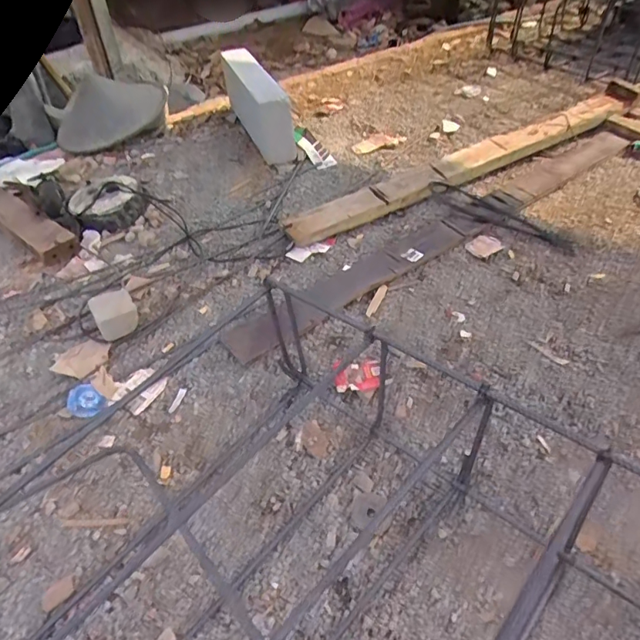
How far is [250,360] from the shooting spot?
1.021 metres

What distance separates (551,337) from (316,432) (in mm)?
537

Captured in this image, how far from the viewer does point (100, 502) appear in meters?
0.831

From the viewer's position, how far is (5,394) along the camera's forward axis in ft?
3.284

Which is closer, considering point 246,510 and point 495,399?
point 495,399

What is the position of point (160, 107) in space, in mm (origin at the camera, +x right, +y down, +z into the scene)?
(-539, -719, 1683)

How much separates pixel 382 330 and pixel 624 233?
0.754 m

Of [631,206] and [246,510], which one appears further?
[631,206]

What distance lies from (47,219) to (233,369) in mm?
715

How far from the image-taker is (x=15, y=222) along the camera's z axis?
1.338 metres

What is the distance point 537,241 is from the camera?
1289 millimetres

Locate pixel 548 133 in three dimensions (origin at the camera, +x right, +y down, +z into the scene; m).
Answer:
(0.730, -0.595, 1.588)

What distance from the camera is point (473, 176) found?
144.3 cm

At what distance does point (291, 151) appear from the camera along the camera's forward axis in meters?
1.521

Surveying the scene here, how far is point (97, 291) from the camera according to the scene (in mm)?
1206

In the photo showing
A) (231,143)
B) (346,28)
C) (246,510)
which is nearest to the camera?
(246,510)

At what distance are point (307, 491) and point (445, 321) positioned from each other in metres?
0.493

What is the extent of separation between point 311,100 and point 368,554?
1.544 meters

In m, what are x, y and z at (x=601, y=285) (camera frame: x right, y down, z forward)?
(0.655, -0.080, 1.158)

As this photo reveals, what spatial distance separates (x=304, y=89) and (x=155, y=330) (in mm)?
1259

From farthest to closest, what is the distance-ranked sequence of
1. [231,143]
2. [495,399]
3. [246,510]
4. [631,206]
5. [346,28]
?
1. [346,28]
2. [231,143]
3. [631,206]
4. [246,510]
5. [495,399]

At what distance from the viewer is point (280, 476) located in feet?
2.780

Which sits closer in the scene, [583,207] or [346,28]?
[583,207]
